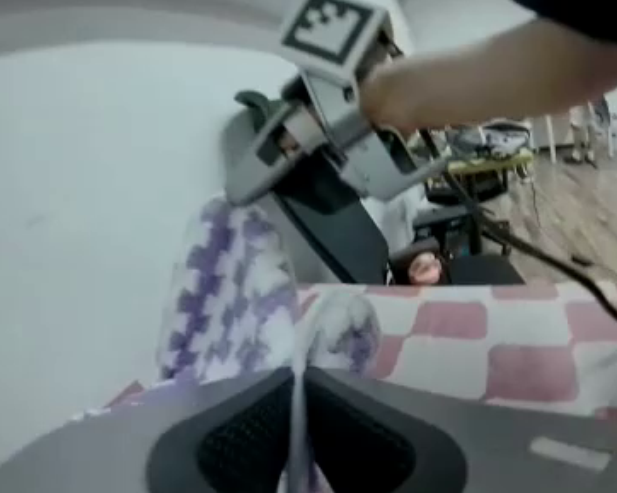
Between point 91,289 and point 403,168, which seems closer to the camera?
point 403,168

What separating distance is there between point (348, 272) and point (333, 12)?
0.473 metres

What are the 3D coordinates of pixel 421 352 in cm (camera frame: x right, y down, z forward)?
(12.2, 11.4, 25.5)

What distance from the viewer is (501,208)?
2.012 meters

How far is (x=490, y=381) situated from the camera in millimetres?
194

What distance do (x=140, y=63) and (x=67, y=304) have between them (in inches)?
18.59

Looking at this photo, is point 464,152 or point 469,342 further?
point 464,152

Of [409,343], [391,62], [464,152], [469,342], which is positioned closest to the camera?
[391,62]

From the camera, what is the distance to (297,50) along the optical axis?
145 millimetres

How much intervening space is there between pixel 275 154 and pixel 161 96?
0.443 m

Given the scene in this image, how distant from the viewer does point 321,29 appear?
139 mm

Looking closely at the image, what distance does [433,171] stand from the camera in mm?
171

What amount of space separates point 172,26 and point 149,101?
22.7cm

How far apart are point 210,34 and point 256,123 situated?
0.293 metres

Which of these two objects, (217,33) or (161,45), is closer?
(161,45)

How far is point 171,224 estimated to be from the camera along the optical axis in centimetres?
45.7

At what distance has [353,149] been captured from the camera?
17.0 cm

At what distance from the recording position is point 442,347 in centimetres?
25.2

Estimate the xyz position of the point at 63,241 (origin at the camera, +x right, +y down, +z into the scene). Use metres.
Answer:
(-0.376, -0.006, 0.302)

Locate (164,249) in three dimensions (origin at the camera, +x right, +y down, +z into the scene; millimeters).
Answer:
(-271, 7, 444)

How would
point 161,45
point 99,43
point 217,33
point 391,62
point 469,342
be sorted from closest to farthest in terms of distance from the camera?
1. point 391,62
2. point 469,342
3. point 99,43
4. point 161,45
5. point 217,33

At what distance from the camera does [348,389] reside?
8.4 cm

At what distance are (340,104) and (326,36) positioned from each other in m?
0.048
